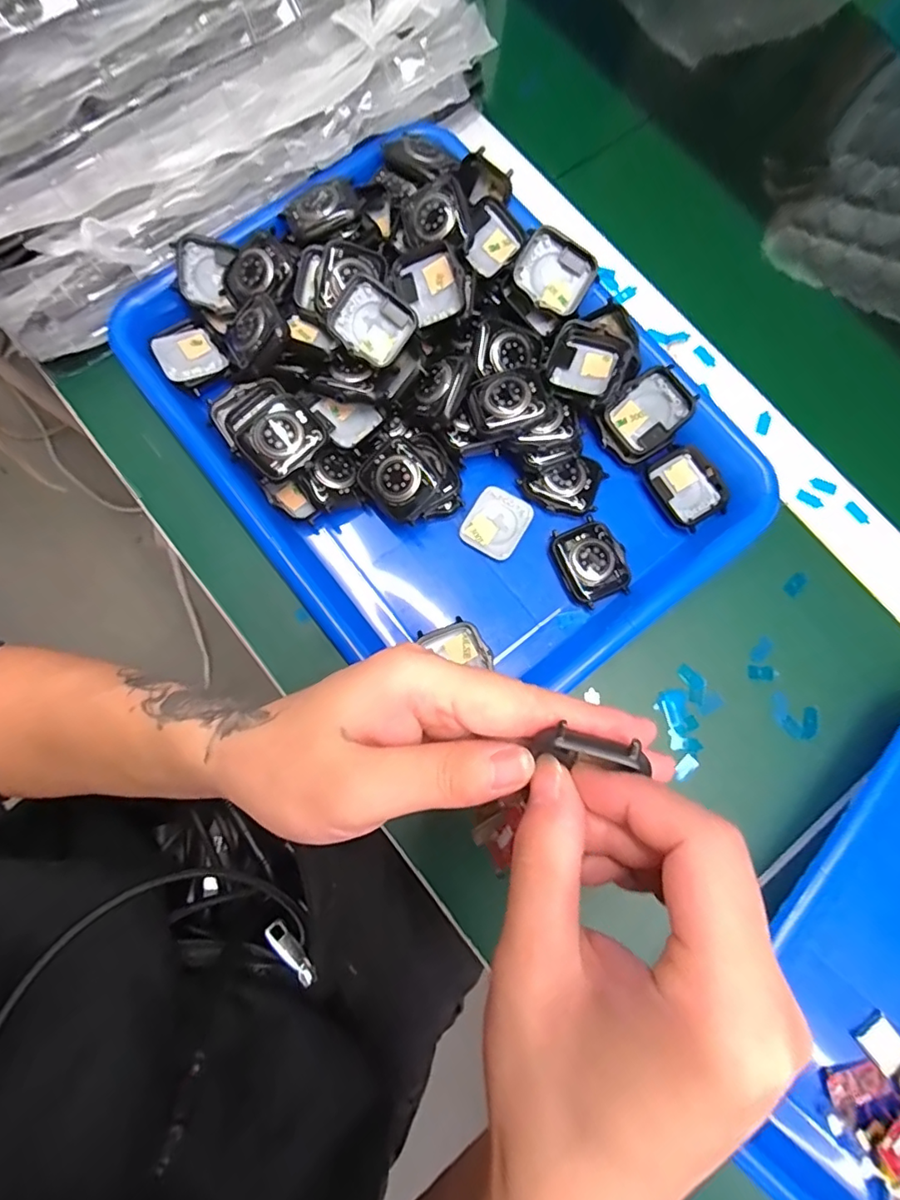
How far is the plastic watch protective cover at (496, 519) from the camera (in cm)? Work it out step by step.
Edges: (512, 495), (479, 552)
Physical size ~ 3.9 cm
Size in pixels = sqrt((512 - 479)**2 + (552 - 495)**2) = 66 px
Focal length ~ 540 px
Distance = focal length * physical size / size in pixels = 540 * 3.9 / 66 = 31.9 cm
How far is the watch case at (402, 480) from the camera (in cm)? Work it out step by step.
Edges: (375, 506), (435, 446)
Physical size ~ 4.7 cm
Size in pixels = sqrt((435 - 375)**2 + (506 - 446)**2) = 85 px
Distance = focal length * physical size / size in pixels = 540 * 4.7 / 85 = 29.9 cm
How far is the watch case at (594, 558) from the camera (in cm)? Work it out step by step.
Edges: (574, 527), (608, 597)
Physical size ~ 4.4 cm
Size in pixels = sqrt((608 - 574)**2 + (597 - 527)**2) = 78 px
Distance = focal length * physical size / size in pixels = 540 * 4.4 / 78 = 30.5 cm
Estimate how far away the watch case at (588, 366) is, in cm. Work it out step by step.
Edges: (551, 348), (621, 379)
Physical size ~ 4.3 cm
Size in pixels = sqrt((621 - 551)**2 + (379 - 348)**2) = 77 px
Distance = focal length * physical size / size in pixels = 540 * 4.3 / 77 = 30.2 cm
